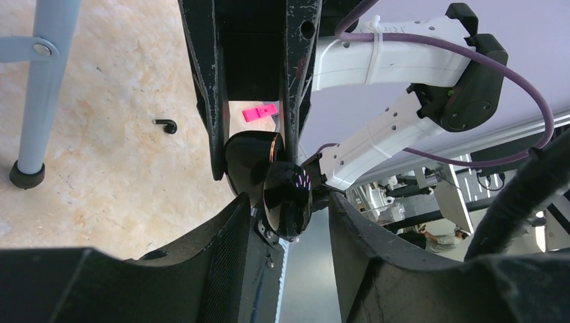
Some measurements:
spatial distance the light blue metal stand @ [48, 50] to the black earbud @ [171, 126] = 26.6 cm
